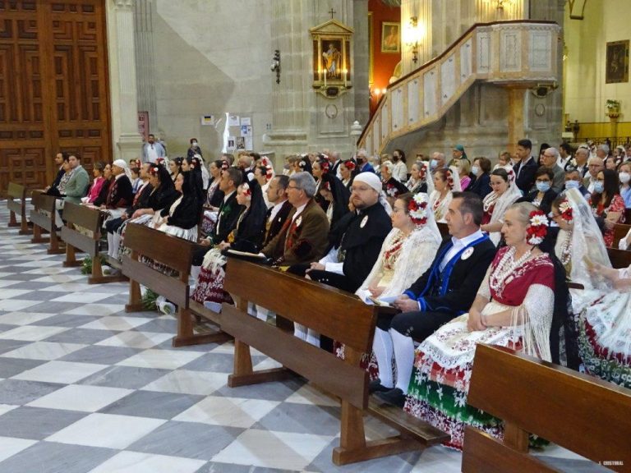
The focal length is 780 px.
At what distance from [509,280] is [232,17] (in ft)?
66.1

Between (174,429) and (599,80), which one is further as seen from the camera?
(599,80)

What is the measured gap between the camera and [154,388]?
5.38 meters

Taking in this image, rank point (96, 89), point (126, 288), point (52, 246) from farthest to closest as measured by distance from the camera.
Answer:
point (96, 89)
point (52, 246)
point (126, 288)

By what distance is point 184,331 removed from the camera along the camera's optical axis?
649 centimetres

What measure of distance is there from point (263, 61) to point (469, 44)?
948cm

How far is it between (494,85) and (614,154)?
2.85 meters

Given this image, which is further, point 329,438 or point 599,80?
point 599,80

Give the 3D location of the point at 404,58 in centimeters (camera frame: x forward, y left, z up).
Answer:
(1730, -198, 394)

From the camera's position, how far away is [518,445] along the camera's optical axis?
3018 mm

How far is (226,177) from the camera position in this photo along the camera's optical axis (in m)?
7.81

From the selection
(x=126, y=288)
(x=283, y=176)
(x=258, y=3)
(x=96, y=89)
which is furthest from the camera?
(x=258, y=3)

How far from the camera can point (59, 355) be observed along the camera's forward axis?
20.5ft

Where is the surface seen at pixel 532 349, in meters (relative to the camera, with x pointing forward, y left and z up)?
(4.18, -1.16, -0.60)

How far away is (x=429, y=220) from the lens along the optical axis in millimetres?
5324

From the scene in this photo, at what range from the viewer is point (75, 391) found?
17.6ft

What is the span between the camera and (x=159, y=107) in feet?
77.5

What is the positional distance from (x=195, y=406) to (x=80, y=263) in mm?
5999

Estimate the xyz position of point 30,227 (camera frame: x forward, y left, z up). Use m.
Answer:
(14.23, 5.19, 0.17)

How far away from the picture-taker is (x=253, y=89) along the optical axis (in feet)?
75.0

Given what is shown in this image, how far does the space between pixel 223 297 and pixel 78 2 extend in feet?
42.7

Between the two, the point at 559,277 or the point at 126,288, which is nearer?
the point at 559,277

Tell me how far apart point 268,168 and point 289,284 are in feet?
16.2
